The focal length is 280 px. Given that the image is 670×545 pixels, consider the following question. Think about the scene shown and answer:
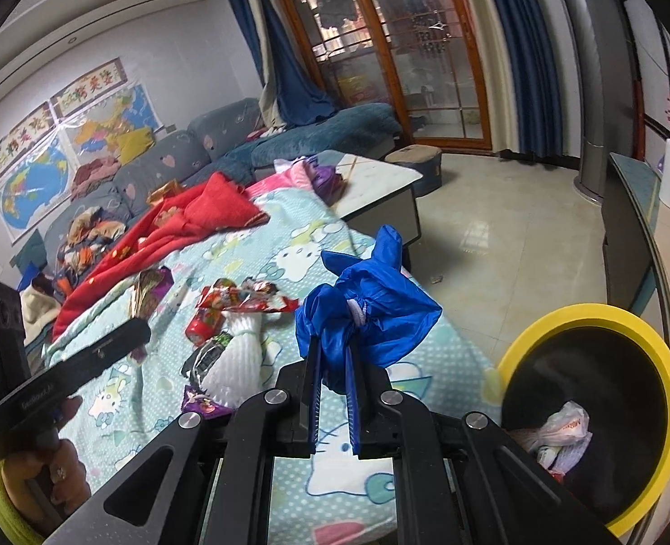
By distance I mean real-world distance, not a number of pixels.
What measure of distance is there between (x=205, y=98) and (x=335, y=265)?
3470 mm

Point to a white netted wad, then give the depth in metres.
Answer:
[237, 353], 0.232 metres

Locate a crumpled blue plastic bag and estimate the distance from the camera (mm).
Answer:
(371,308), 119 mm

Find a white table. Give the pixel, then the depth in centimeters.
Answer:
[380, 181], 84.4 centimeters

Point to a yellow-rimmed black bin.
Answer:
(642, 339)

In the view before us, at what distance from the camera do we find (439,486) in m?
0.044

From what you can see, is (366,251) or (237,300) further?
(366,251)

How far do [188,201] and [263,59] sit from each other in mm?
2206

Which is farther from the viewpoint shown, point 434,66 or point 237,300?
point 434,66

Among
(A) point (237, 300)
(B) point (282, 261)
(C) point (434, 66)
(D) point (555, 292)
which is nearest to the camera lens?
(A) point (237, 300)

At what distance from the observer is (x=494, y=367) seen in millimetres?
196

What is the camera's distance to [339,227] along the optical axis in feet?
1.322

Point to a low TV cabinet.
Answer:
[637, 231]

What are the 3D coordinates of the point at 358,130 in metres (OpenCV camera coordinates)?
(0.163, -0.996, 1.764)

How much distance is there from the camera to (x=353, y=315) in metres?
0.118

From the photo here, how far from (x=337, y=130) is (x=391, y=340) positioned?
6.014 ft

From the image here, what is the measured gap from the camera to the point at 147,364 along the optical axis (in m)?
0.294

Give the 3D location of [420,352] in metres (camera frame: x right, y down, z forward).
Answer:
(0.069, 0.064, 0.208)

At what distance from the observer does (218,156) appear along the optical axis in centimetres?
248.8

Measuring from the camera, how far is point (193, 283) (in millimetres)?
421

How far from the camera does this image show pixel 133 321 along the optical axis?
142 mm

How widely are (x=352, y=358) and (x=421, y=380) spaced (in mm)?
119

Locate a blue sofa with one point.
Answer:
(325, 127)
